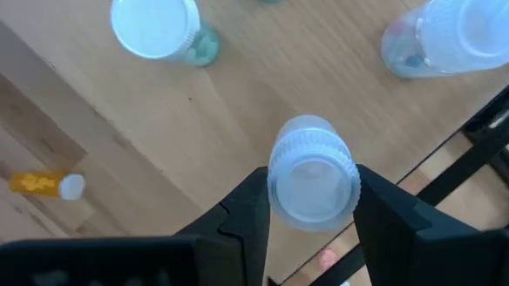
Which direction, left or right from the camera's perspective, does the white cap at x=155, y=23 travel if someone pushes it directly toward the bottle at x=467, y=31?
right
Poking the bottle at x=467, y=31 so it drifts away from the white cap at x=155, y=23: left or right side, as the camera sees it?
left
